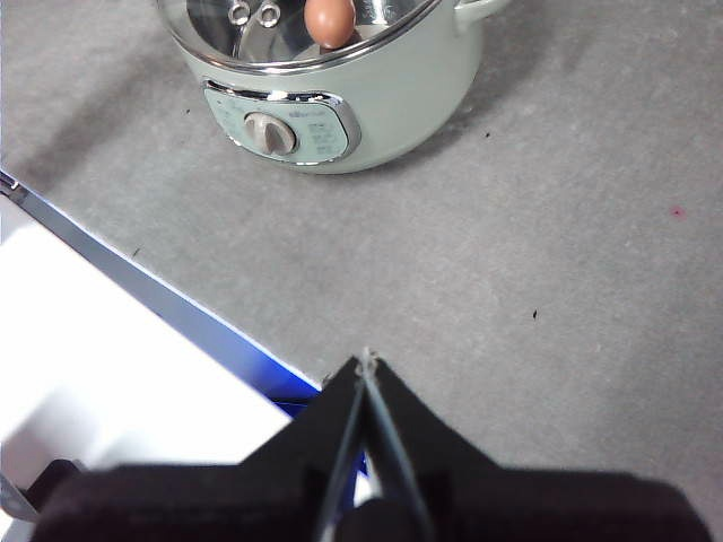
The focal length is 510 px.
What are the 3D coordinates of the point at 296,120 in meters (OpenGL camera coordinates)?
(-0.051, 0.104, -0.354)

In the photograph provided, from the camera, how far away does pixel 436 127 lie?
0.41 meters

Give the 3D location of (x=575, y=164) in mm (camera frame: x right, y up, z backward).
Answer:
(165, 85, -410)

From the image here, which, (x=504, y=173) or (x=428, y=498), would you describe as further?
(x=504, y=173)

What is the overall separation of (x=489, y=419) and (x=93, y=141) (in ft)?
1.52

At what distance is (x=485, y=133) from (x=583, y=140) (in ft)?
0.26

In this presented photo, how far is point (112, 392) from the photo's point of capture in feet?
1.33

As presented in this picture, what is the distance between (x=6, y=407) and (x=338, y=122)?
0.36 m

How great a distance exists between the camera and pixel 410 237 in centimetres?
41.4

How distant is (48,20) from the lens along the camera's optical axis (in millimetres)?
616

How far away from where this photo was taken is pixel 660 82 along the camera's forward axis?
1.393ft

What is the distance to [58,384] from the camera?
1.365 feet

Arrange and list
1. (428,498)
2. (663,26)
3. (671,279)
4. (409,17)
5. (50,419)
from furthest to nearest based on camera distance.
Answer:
(663,26)
(50,419)
(671,279)
(409,17)
(428,498)

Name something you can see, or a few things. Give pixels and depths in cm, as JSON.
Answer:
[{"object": "pot", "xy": [383, 102], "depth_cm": 35.9}]

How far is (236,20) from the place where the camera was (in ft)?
1.45

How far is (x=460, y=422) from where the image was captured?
0.35m

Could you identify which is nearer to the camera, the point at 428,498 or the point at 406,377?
the point at 428,498

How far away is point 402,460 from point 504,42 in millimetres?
473
